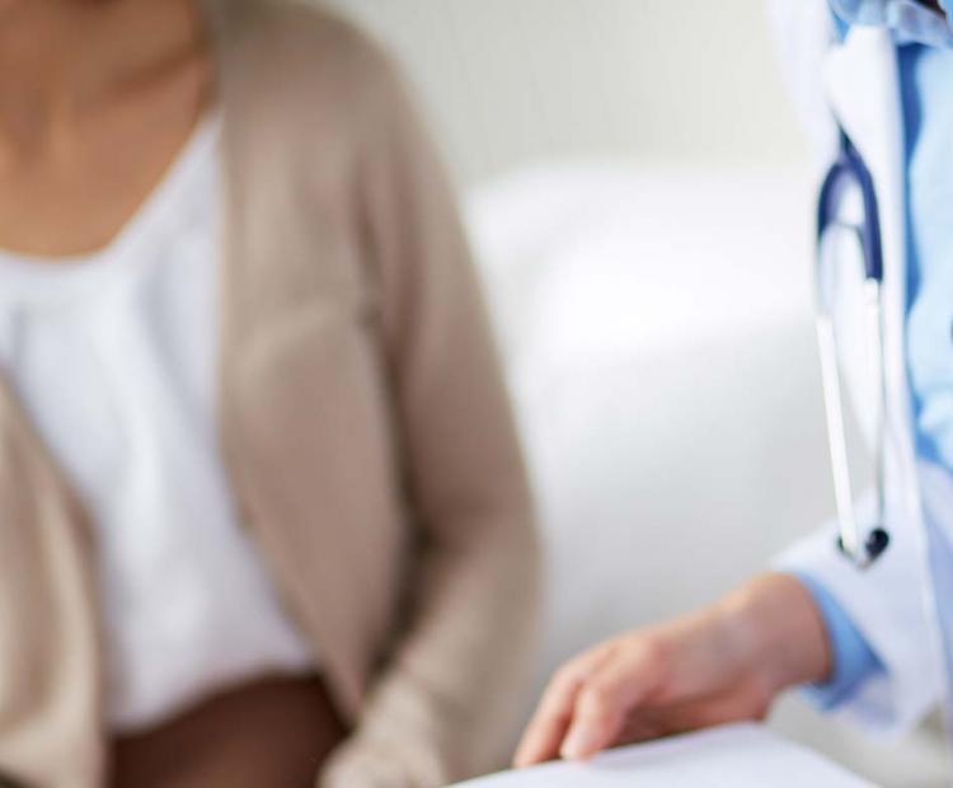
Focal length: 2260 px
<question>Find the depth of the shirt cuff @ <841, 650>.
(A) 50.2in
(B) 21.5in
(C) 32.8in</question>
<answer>(A)</answer>
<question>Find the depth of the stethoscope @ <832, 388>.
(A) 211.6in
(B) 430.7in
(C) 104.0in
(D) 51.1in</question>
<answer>(D)</answer>
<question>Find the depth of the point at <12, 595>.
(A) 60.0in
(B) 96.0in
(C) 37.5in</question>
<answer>(A)</answer>
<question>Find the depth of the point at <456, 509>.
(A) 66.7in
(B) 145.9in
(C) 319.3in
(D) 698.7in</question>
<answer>(A)</answer>
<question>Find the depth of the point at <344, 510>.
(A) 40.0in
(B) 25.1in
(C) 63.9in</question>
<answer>(C)</answer>
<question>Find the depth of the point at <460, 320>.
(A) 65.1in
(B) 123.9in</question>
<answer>(A)</answer>
